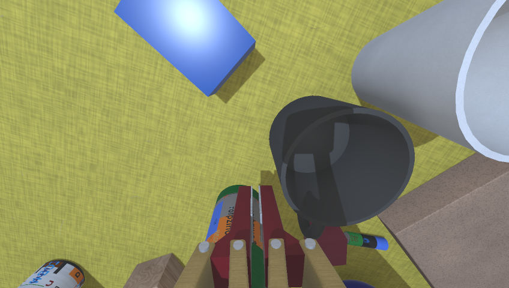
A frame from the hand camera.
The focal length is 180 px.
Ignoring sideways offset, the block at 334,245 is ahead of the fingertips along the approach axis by 3 cm.
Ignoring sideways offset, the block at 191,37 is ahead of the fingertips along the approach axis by 3 cm.
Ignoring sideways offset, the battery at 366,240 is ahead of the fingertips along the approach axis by 5 cm.
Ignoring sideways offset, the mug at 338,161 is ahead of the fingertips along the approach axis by 6 cm.
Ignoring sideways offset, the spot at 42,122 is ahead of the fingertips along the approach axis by 6 cm.
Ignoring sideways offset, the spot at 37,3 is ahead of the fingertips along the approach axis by 6 cm.
